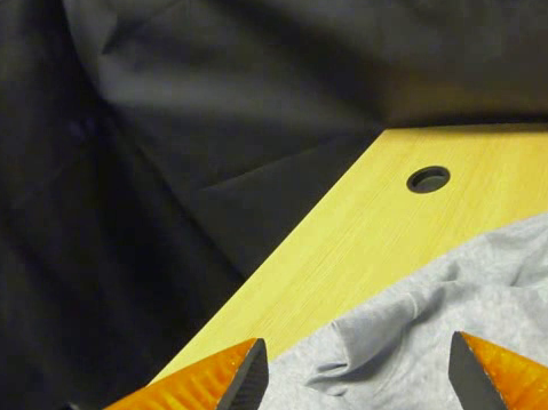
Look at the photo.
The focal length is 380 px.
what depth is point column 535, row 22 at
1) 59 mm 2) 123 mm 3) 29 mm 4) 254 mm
4) 254 mm

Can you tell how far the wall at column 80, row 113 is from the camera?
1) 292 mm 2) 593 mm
2) 593 mm

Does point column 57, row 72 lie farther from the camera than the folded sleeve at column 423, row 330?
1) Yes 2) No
1) Yes

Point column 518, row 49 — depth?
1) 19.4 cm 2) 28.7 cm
2) 28.7 cm

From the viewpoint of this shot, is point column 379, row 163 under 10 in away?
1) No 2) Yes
1) No

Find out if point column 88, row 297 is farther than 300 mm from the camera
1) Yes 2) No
1) Yes

